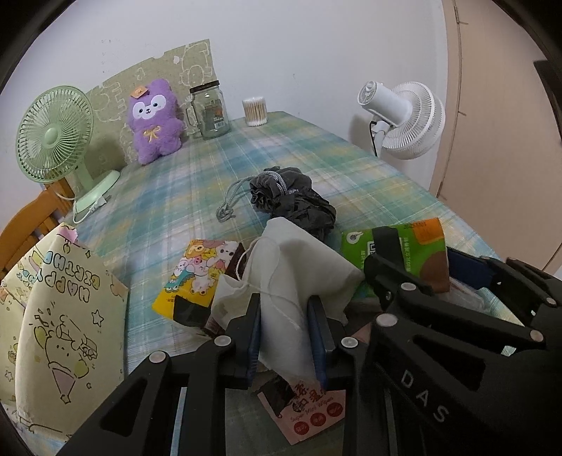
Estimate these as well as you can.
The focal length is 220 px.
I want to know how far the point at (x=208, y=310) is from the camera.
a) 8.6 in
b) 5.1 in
b)
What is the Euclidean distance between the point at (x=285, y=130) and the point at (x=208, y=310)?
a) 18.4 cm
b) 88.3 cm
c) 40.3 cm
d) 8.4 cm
c)
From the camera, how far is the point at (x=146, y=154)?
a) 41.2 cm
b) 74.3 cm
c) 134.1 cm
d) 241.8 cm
a)
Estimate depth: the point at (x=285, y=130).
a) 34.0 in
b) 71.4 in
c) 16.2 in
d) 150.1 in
c)
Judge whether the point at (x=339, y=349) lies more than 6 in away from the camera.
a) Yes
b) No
b)
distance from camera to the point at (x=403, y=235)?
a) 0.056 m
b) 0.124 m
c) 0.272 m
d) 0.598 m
b)
